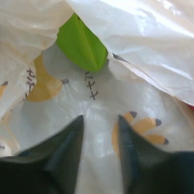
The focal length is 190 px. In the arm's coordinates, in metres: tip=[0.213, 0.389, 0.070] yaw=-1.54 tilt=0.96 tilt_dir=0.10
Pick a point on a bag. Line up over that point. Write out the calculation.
Bag: pixel (94, 99)
Spot straight below the gripper: (108, 118)
Gap right in the image ≈ -0.014 m
Gap up in the image ≈ 0.021 m
Image right, in the arm's axes = (cos(yaw), sin(yaw)) = (cos(-1.54), sin(-1.54)) = (0.031, -1.000)
Image up, in the arm's axes = (-sin(yaw), cos(yaw)) = (1.000, 0.031)
Move = gap right * image right + gap up * image up = -0.014 * (0.031, -1.000) + 0.021 * (1.000, 0.031) = (0.021, 0.015) m
New position = tip + move = (0.213, 0.389) + (0.021, 0.015) = (0.234, 0.404) m
Distance to move = sqrt(0.021^2 + 0.015^2) = 0.026 m
Lined up before moving (within 0.02 m)? 0.026 >= 0.02, so no
